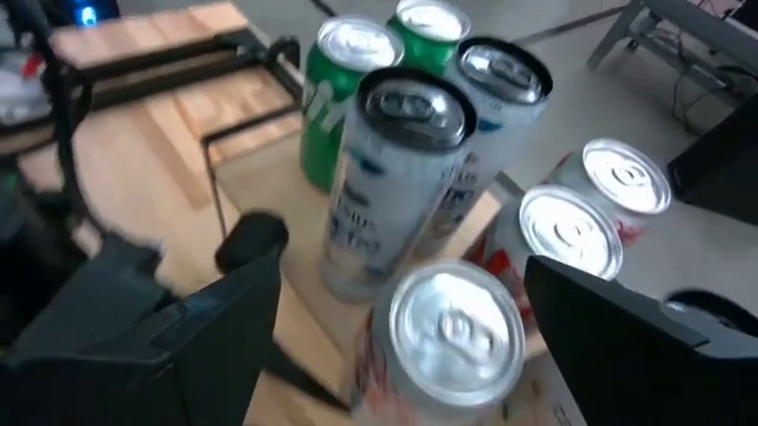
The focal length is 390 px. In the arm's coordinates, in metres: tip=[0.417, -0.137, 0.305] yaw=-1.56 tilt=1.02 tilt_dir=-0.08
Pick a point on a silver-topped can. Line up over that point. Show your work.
Silver-topped can: at (456, 326)
Where the gripper would land: (387, 328)
Error right in the picture ≈ 0.027 m
Error up in the picture ≈ 0.003 m
Picture right, in the arm's axes = (cos(yaw), sin(yaw)) = (cos(-1.56), sin(-1.56)) = (0.011, -1.000)
Picture up, in the arm's axes = (-sin(yaw), cos(yaw)) = (1.000, 0.011)
Move = error right · picture right + error up · picture up = 0.027 · (0.011, -1.000) + 0.003 · (1.000, 0.011) = (0.003, -0.027) m
Target = tip + move = (0.417, -0.137) + (0.003, -0.027) = (0.420, -0.164) m
Distance to move = √(0.003² + (-0.027)²) = 0.027 m
Lined up before moving (within 0.02 m)? 0.027 ≥ 0.02, so no
